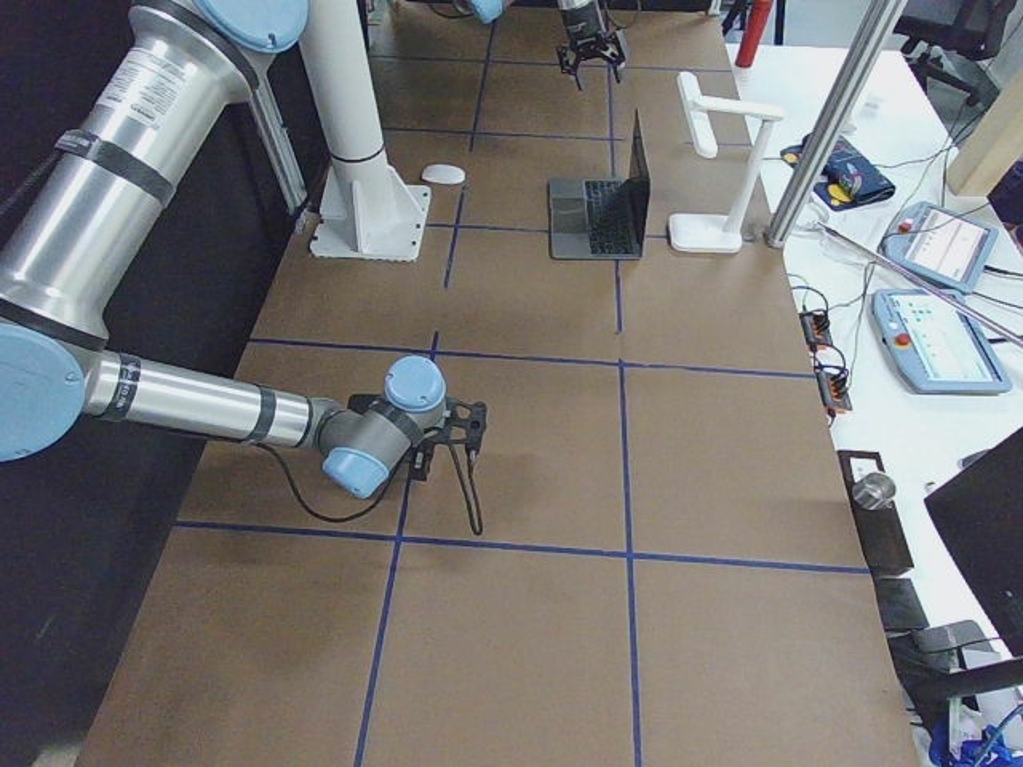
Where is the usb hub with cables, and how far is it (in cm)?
(816, 321), 139.0 cm
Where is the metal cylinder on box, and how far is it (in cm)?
(875, 491), 108.0 cm
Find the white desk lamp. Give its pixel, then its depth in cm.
(723, 232), 144.0 cm
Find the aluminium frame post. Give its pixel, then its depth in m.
(822, 154), 1.222 m
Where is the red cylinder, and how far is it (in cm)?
(755, 26), 201.4 cm
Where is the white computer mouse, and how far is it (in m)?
(433, 173), 1.578 m
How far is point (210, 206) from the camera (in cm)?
123.8
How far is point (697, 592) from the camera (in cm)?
97.3
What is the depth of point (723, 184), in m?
1.577
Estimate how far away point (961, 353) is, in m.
1.369
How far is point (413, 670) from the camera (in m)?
0.907
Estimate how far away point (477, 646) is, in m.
0.927
